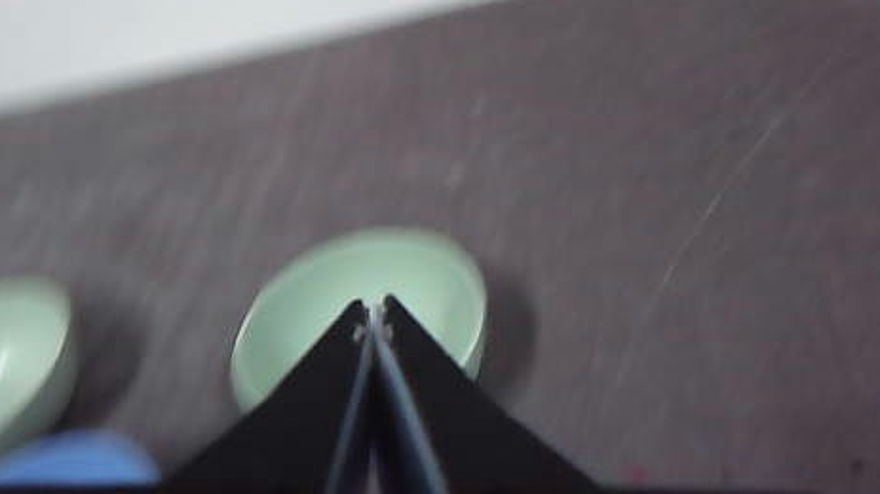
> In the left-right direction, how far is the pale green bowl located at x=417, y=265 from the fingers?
From here, 0.024 m right.
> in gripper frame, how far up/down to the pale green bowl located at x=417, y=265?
The gripper should go 0.146 m down.
